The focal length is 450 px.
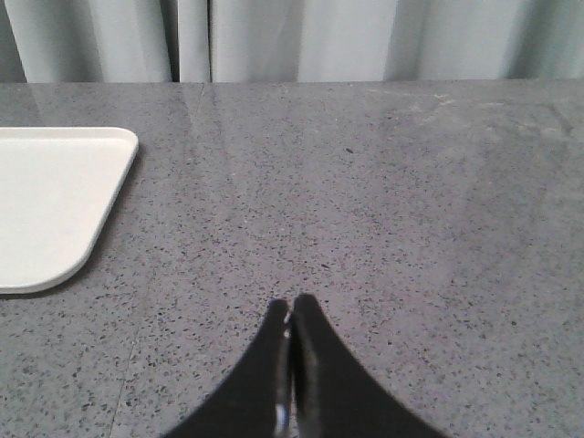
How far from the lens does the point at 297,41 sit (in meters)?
0.610

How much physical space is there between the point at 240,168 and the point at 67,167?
0.529ft

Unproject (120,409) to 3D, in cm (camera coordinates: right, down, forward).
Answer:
(-8.9, 10.6, 24.0)

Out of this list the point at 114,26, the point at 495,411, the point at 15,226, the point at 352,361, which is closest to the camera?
the point at 352,361

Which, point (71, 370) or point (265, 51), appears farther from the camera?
point (265, 51)

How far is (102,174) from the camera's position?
0.416 metres

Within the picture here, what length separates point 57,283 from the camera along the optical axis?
11.97 inches

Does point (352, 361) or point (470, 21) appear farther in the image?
point (470, 21)

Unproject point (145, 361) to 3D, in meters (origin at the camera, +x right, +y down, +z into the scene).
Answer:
(-0.083, 0.089, 0.263)

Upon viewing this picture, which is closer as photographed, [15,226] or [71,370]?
[71,370]

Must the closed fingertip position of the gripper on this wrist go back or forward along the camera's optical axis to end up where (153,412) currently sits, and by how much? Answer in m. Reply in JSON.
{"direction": "forward", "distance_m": 0.122}

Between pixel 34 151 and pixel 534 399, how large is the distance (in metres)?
0.463

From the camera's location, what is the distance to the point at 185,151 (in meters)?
0.462

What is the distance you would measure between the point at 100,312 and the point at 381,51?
0.493 metres

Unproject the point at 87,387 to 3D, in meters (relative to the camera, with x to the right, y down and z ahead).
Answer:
(-0.111, 0.098, 0.250)

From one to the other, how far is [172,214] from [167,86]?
28.6 cm

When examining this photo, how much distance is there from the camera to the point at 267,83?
617mm

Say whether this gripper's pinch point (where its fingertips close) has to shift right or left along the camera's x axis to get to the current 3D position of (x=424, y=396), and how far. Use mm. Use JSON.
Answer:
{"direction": "right", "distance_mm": 71}

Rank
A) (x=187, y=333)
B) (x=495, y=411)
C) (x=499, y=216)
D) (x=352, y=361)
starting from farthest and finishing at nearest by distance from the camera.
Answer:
1. (x=499, y=216)
2. (x=187, y=333)
3. (x=495, y=411)
4. (x=352, y=361)

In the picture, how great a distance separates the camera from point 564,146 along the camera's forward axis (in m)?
0.486

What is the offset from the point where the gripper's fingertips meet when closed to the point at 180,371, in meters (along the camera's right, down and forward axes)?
(-0.065, 0.061, 0.142)

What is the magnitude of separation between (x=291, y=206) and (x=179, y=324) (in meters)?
0.146

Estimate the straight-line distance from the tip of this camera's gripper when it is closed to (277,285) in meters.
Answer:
0.199

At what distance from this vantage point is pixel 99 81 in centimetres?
63.3

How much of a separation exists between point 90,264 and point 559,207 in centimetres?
38.8

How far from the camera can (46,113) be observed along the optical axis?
525 mm

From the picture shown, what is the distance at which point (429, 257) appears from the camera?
33.9cm
